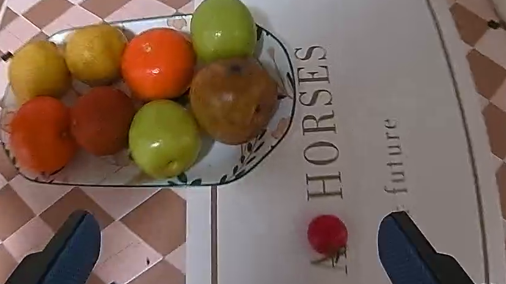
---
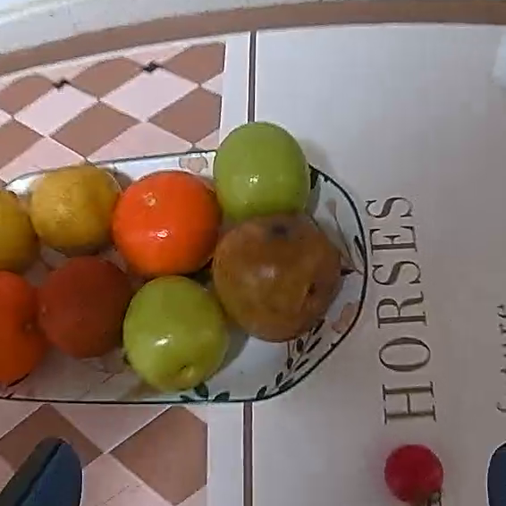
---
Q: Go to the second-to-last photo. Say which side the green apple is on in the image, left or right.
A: left
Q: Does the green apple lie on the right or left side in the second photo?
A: left
